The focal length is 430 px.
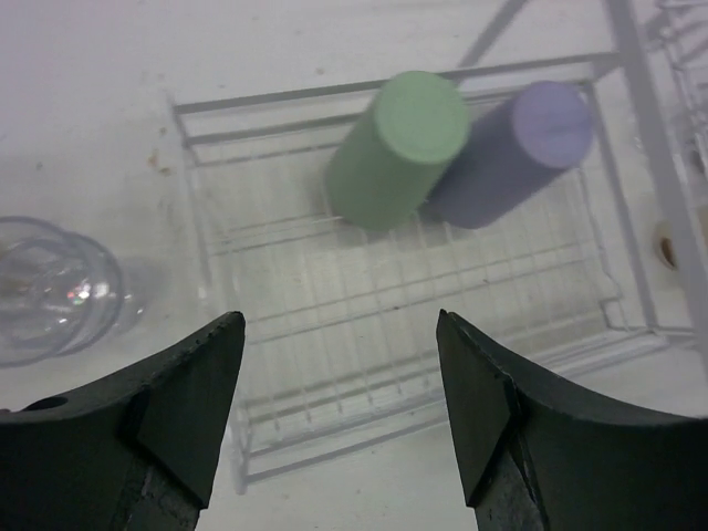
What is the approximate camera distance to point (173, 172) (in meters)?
0.392

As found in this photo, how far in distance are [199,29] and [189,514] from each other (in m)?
0.442

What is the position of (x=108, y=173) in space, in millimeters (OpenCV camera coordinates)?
(-224, -85, 380)

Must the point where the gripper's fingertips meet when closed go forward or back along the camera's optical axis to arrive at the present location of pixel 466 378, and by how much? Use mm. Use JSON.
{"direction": "back", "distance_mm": 33}

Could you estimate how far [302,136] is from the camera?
0.422 m

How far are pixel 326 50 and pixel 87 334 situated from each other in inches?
13.44

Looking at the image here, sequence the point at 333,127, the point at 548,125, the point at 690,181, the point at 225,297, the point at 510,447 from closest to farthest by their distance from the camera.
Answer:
the point at 510,447 → the point at 548,125 → the point at 225,297 → the point at 333,127 → the point at 690,181

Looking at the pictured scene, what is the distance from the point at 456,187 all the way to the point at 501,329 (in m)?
0.172

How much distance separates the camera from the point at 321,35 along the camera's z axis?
43.8cm

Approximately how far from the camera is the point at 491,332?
435 mm

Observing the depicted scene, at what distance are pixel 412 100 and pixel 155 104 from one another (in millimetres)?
267

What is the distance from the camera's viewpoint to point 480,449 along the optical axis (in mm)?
102

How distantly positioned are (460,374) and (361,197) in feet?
0.728

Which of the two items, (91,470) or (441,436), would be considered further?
(441,436)

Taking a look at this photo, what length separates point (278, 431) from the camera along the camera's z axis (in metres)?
0.383

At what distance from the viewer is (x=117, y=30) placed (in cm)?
39.8

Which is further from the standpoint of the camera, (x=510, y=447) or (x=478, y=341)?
(x=478, y=341)

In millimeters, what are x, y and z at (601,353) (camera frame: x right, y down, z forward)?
(257, 90, 457)

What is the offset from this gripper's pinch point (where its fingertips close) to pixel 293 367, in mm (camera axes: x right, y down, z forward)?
(-53, 66, 245)

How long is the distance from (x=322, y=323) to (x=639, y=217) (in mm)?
381

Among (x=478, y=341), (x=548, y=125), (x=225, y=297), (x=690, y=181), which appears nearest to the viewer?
(x=478, y=341)

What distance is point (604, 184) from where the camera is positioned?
48.1 cm

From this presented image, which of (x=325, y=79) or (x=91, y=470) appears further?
(x=325, y=79)

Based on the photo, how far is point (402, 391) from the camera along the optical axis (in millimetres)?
410

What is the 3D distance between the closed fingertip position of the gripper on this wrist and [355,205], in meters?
0.207

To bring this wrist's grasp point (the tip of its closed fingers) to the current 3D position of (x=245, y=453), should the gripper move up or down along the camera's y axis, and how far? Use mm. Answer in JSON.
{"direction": "down", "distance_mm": 136}

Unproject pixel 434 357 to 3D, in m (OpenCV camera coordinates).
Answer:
(0.071, 0.086, 0.420)
